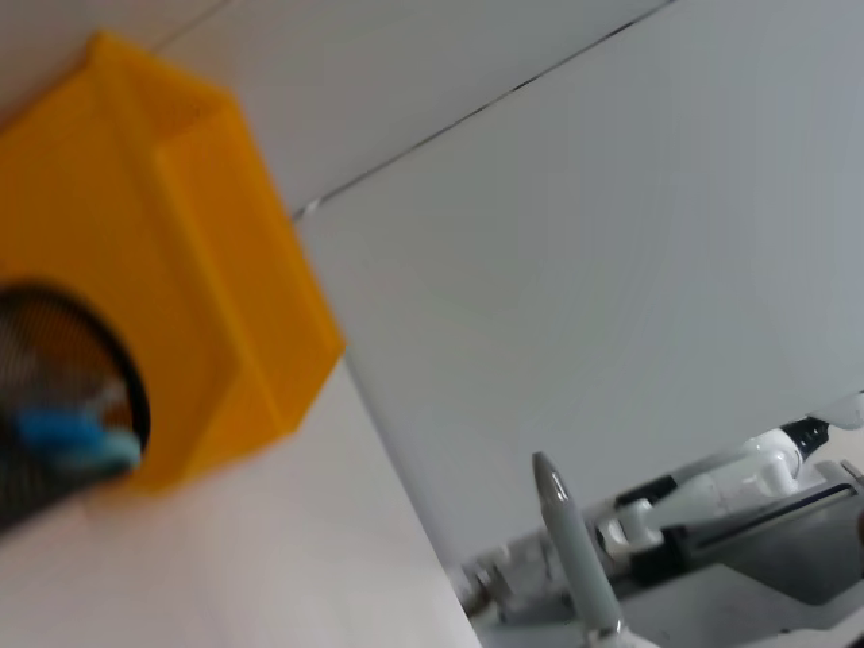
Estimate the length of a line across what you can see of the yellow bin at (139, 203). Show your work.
True size ≈ 22.4 cm
Edge pixels: (66, 78), (236, 456)
Size in the image = sqrt((236 - 66)^2 + (456 - 78)^2) = 414 px
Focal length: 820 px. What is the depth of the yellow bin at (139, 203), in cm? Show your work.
Distance from the camera = focal length * true size / size in the image = 820 * 22.4 / 414 = 44.4 cm
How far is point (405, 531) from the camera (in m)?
0.794
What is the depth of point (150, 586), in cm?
45.6
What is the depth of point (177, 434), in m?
0.421
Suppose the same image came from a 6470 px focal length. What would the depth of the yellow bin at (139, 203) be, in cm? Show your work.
Distance from the camera = focal length * true size / size in the image = 6470 * 22.4 / 414 = 350.1 cm
